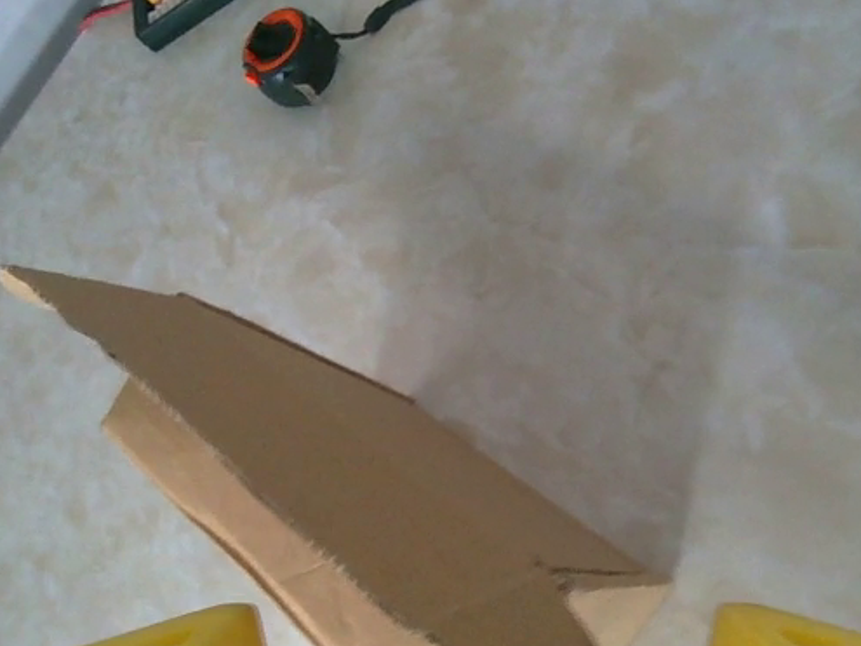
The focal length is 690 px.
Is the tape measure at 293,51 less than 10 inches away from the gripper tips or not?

Nope.

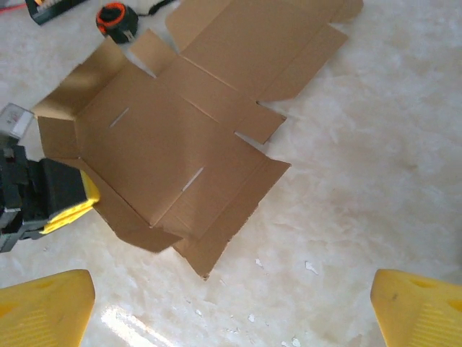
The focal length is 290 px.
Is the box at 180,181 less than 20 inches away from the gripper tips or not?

Yep.

